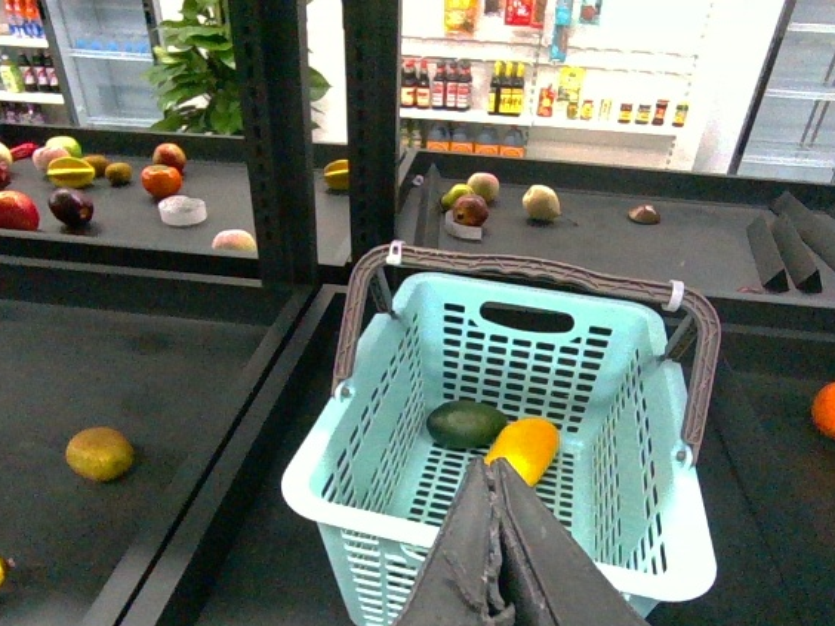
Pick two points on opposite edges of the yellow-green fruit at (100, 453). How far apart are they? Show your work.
Actual size ≈ 6.4 cm
Opposite edges: (100, 426), (100, 481)
Apparent size = 481 − 426 = 55 px
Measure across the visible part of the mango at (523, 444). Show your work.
Actual size ≈ 6.6 cm
Opposite edges: (501, 432), (551, 461)
Apparent size = √((551 − 501)² + (461 − 432)²) = 58 px
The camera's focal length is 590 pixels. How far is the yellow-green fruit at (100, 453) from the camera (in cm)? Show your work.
Distance = focal length × actual size / apparent size = 590 × 6.4 / 55 = 68.7 cm
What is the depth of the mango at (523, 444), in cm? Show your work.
Distance = focal length × actual size / apparent size = 590 × 6.6 / 58 = 67.1 cm
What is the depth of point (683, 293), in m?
0.45
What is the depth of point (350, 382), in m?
0.51
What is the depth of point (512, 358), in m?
0.72
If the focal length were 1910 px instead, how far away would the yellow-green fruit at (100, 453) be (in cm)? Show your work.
Distance = focal length × actual size / apparent size = 1910 × 6.4 / 55 = 222.3 cm
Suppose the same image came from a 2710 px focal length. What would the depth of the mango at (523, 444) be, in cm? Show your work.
Distance = focal length × actual size / apparent size = 2710 × 6.6 / 58 = 308.4 cm
